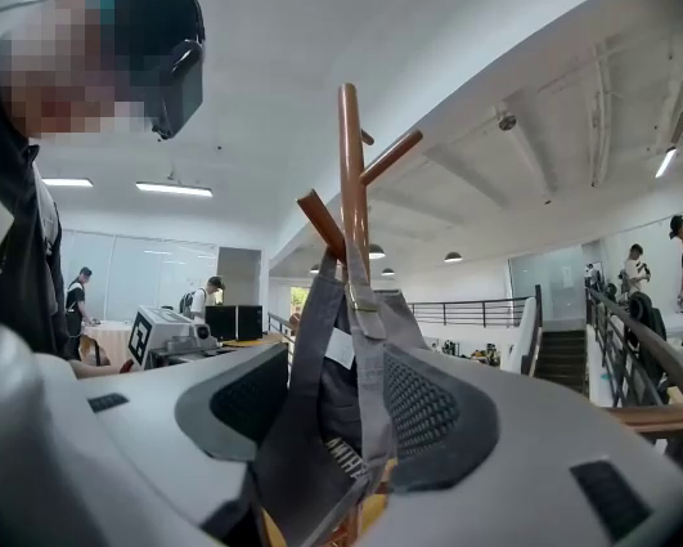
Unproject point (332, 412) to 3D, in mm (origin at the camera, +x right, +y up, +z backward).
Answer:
(-8, -144, -181)

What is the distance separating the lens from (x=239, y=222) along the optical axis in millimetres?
3582

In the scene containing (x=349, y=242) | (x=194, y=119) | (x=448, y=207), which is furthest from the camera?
(x=448, y=207)

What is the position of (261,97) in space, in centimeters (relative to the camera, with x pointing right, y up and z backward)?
(-97.2, 214.3, -172.3)

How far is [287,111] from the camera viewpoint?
1997mm

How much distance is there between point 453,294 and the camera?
6.059 metres

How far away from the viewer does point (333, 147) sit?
1.551 meters

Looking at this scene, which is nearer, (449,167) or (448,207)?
(449,167)

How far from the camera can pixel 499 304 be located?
4864 millimetres

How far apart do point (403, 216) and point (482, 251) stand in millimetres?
2771

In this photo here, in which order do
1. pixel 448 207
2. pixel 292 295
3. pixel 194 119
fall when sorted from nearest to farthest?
pixel 194 119
pixel 448 207
pixel 292 295

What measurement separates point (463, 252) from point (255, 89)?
6.504 metres

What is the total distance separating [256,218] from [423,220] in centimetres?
439.4

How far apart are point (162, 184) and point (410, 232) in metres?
6.297

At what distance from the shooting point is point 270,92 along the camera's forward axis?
1674 mm

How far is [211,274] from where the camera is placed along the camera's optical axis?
3284 millimetres

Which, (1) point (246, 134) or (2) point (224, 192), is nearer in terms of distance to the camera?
(1) point (246, 134)

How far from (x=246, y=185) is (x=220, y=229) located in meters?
1.040

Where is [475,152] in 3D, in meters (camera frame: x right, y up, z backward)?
(2.299, 1.990, -2.570)

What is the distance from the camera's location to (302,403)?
7.52 inches

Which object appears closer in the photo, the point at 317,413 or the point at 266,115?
the point at 317,413

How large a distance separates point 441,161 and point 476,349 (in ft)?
20.151

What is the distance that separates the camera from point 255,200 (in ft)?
12.204
